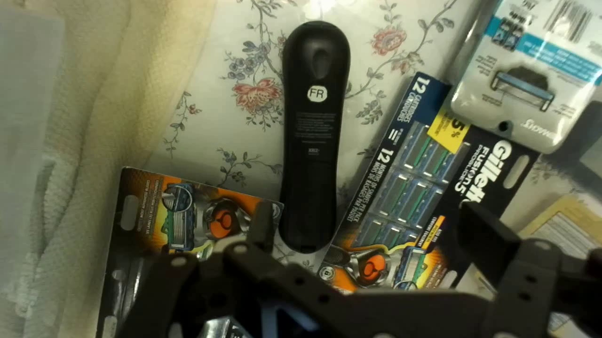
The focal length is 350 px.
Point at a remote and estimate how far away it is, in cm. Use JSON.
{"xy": [314, 136], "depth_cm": 26.9}
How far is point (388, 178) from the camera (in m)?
0.29
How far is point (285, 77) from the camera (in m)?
0.26
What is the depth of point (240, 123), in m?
0.29
